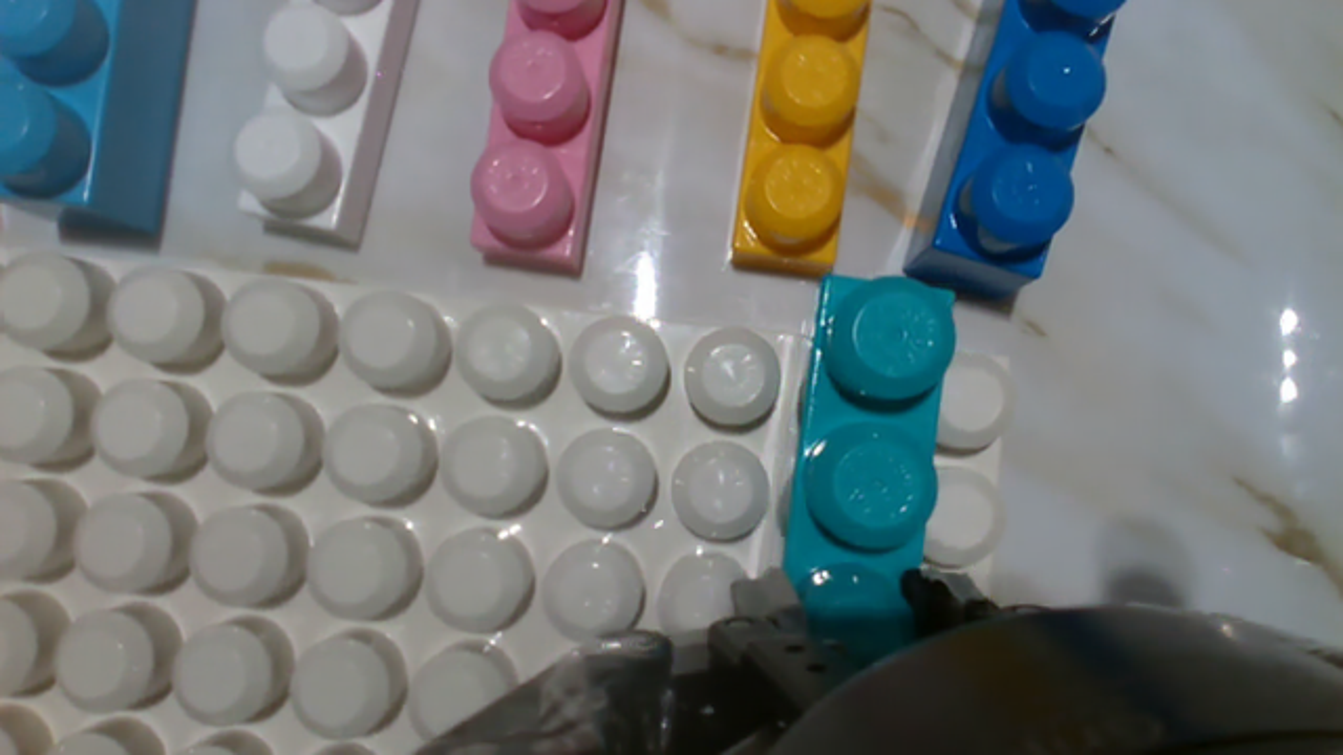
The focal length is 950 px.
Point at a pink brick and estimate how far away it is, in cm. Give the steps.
Pixel: (534, 179)
Endpoints: (491, 121), (601, 138)
Size in pixels = sqrt((601 - 491)^2 + (138 - 121)^2) = 111 px
True size: about 3.3 cm
Distance from the camera = focal length * true size / size in pixels = 950 * 3.3 / 111 = 28.2 cm
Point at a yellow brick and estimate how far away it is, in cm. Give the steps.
Pixel: (813, 45)
Endpoints: (750, 126), (850, 140)
Size in pixels = sqrt((850 - 750)^2 + (140 - 126)^2) = 101 px
True size: about 3.0 cm
Distance from the camera = focal length * true size / size in pixels = 950 * 3.0 / 101 = 28.2 cm
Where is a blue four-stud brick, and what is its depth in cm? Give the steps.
Pixel: (1041, 91)
Endpoints: (969, 120), (1074, 159)
Size in pixels = sqrt((1074 - 969)^2 + (159 - 120)^2) = 112 px
True size: about 3.0 cm
Distance from the camera = focal length * true size / size in pixels = 950 * 3.0 / 112 = 25.4 cm
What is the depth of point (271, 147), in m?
0.265
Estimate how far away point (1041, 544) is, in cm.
29.2
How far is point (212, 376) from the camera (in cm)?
27.3
